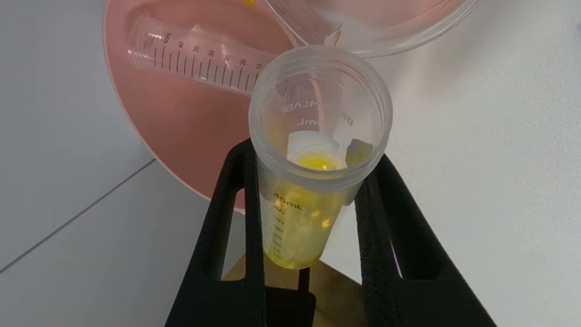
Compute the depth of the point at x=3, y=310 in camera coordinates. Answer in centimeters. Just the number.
34.6

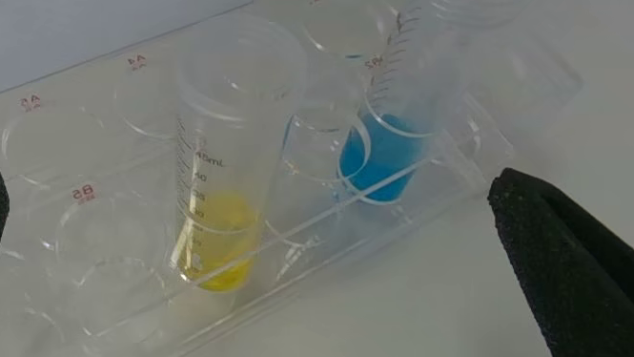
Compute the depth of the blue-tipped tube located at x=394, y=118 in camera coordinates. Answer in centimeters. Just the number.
21.7

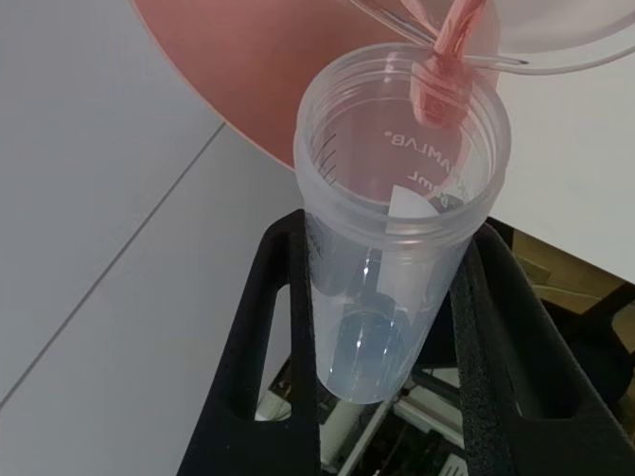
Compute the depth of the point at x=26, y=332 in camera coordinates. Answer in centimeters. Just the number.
37.2

